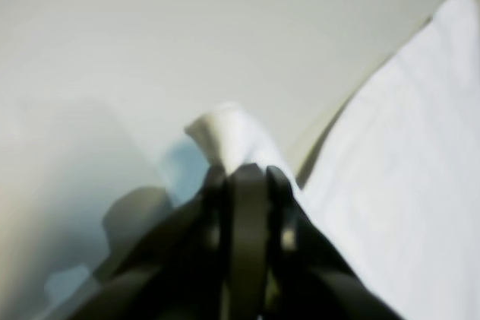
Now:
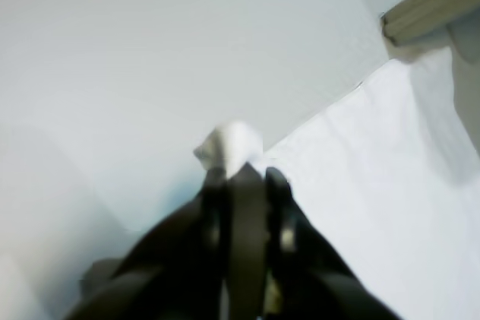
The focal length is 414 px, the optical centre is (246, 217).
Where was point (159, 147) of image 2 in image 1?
[221, 69]
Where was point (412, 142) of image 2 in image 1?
[479, 82]
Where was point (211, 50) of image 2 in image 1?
out of view
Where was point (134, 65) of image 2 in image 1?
out of view
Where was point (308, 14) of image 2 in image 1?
out of view
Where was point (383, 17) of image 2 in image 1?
out of view
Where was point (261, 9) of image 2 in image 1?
out of view
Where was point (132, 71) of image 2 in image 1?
out of view
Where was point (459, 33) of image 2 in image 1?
out of view
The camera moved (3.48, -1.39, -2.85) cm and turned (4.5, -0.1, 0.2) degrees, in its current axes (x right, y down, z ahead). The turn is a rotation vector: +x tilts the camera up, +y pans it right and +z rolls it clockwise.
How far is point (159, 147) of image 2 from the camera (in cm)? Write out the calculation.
Match in image 1: (221, 69)
Lens distortion: small
Without the rotation = (221, 69) rotated by (-4.5, 0.1, -0.2) degrees = (222, 105)
Disparity in x = 222 − 159 = 63 px
Pixels from centre = 222 − 246 = -24 px
Depth = (focal length × move right − pixels from centre × move ahead) ÷ disparity = (414 × 3.48 − (-24) × (-2.85)) ÷ 63 = (1440.72 − 68.4) ÷ 63 = 1372.32 ÷ 63 = 21.8 cm
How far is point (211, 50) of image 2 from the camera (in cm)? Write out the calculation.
Match in image 1: out of view, so can't triangulate
Depth by eye ≈ 24.4 cm
